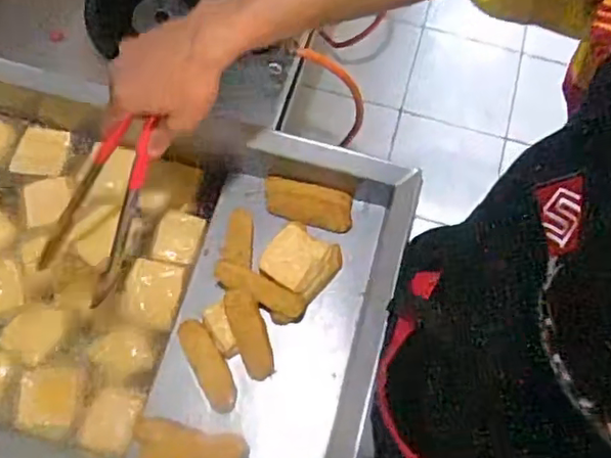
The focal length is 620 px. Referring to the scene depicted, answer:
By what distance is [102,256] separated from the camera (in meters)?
0.74

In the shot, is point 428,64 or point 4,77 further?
point 428,64

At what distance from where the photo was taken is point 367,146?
169.9 cm

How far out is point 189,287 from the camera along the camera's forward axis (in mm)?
703

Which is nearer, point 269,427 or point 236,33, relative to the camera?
point 236,33

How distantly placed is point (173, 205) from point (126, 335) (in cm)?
16.2

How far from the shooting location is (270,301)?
0.67m

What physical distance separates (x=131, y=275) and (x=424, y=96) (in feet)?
3.72

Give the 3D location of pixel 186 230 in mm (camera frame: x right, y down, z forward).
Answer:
(-145, 1, 754)

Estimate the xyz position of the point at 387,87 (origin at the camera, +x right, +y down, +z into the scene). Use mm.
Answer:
(218, -377, 1621)

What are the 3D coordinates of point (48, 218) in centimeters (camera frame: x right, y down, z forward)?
(-31.2, -1.3, 75.1)

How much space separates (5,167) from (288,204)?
36.9cm

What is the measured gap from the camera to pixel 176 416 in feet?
2.15

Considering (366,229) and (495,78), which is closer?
(366,229)

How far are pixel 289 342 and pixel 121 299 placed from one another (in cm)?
20.2

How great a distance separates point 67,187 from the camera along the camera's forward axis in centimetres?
75.4

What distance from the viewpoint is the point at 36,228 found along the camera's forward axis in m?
0.75

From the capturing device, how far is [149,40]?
0.52 m

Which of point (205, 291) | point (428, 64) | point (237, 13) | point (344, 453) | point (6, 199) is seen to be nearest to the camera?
point (237, 13)

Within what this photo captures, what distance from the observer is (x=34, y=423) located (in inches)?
26.14

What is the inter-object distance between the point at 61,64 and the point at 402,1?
0.81 metres

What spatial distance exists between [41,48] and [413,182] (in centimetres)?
75.5

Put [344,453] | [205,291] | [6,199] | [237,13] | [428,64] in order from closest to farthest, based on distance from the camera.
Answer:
[237,13], [344,453], [205,291], [6,199], [428,64]
